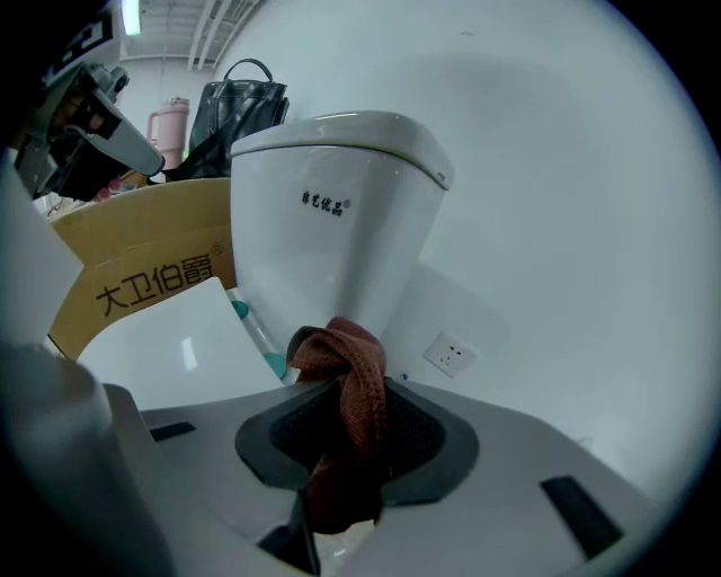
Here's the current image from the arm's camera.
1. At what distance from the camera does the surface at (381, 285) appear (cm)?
The depth is 14.9 cm.
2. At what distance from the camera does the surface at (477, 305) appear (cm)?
The depth is 25.2 cm.
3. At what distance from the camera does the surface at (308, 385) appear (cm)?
The depth is 9.1 cm.
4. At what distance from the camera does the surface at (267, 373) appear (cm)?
The depth is 22.3 cm.
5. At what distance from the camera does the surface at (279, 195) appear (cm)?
The depth is 14.4 cm.
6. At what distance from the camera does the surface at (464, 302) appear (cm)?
The depth is 26.4 cm.
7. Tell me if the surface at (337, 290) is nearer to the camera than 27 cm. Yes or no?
yes
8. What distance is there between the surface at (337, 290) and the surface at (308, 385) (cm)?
It's about 7.4 cm.
